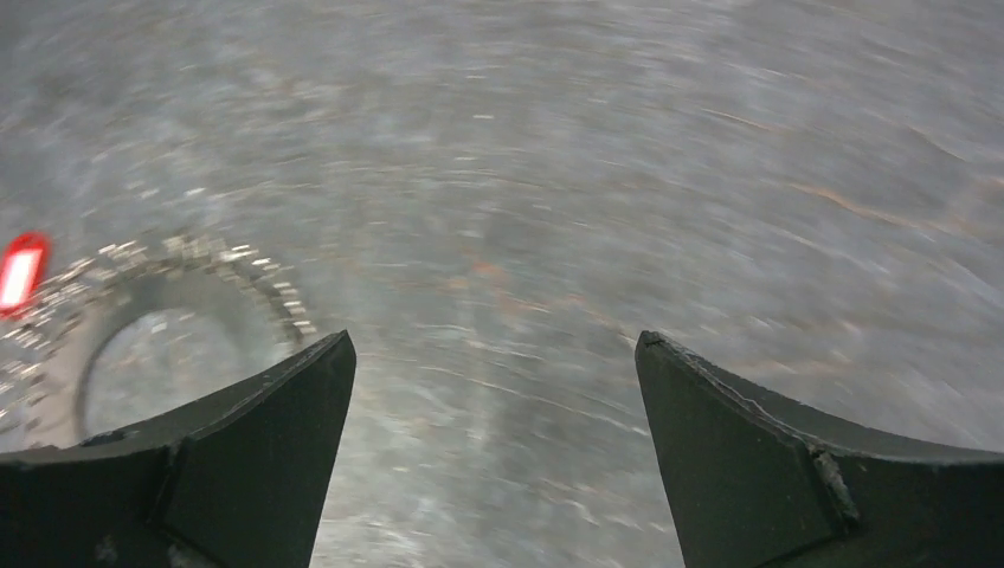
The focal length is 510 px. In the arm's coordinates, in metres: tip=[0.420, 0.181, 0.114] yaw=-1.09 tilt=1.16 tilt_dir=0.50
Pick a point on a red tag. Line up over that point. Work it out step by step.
Red tag: pixel (26, 255)
Where the gripper would land: (502, 378)
Offset right in the image ≈ -0.258 m
Offset up in the image ≈ 0.066 m
Image right, in the arm's axes = (cos(yaw), sin(yaw)) = (cos(-1.09), sin(-1.09)) = (0.462, -0.887)
Image up, in the arm's axes = (-sin(yaw), cos(yaw)) = (0.887, 0.462)
Move = offset right * image right + offset up * image up = -0.258 * (0.462, -0.887) + 0.066 * (0.887, 0.462) = (-0.061, 0.259) m
New position = tip + move = (0.420, 0.181) + (-0.061, 0.259) = (0.359, 0.440) m
Length of the move = sqrt((-0.061)^2 + 0.259^2) = 0.266 m
Lined up already (within 0.02 m)? 0.266 >= 0.02, so no
